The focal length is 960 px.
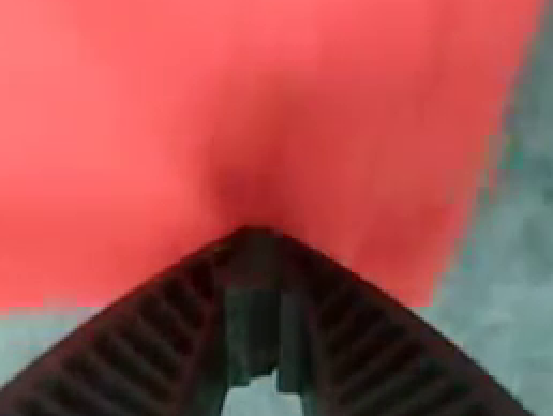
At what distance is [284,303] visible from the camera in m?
0.12

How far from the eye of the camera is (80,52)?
0.429 ft

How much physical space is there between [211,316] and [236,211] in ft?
0.07

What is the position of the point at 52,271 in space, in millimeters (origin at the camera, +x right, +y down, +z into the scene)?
(-31, 9, 140)

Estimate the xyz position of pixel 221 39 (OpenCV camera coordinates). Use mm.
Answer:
(-7, -23, 130)

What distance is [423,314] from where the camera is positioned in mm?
147

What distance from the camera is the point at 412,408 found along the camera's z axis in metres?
0.10

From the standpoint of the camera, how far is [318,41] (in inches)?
5.02

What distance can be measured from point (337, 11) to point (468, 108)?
0.02 meters

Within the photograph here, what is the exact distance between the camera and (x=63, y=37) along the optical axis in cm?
13.0

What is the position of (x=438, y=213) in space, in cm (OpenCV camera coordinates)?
(2.3, 0.1, 13.6)

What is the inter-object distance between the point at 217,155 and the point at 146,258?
0.72 inches

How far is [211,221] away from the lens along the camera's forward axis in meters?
0.14

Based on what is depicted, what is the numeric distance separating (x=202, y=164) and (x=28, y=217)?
0.03m

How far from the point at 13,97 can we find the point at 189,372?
4.9cm

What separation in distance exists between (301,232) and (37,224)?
1.43 inches

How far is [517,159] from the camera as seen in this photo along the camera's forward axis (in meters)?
0.14

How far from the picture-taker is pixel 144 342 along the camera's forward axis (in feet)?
0.36
